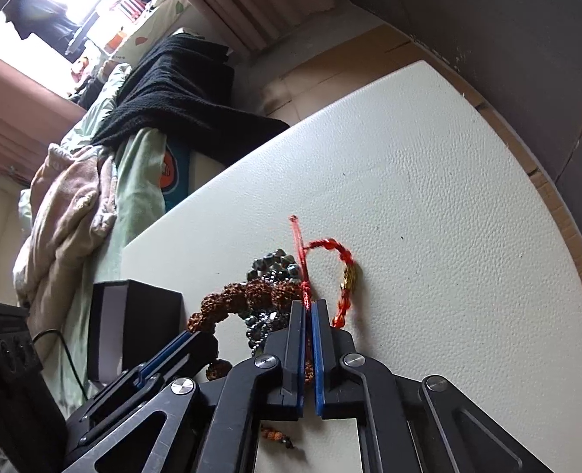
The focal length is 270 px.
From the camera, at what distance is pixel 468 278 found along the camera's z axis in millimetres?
117

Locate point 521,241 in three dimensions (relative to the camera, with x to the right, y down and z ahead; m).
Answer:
(0.123, 0.002, 0.104)

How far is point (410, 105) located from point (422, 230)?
9.9 centimetres

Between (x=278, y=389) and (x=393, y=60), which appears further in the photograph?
(x=393, y=60)

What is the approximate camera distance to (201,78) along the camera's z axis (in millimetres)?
814

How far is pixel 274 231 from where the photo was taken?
7.78 inches

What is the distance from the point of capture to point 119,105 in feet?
2.689

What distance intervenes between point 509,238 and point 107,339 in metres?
0.365

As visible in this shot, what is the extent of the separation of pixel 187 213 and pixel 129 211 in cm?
22.3

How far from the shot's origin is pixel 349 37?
0.924 metres

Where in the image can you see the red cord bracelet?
(336,250)

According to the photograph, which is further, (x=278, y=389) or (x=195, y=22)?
(x=195, y=22)

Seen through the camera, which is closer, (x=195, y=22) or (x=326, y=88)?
(x=326, y=88)

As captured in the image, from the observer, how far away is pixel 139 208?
419mm

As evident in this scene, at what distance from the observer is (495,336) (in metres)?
0.099

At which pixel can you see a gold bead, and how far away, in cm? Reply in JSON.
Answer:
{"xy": [350, 276], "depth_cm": 15.2}

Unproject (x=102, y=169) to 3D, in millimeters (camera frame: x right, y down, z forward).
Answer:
(-427, -151, 480)

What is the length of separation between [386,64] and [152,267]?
3.127 ft

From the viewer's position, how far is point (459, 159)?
137 millimetres
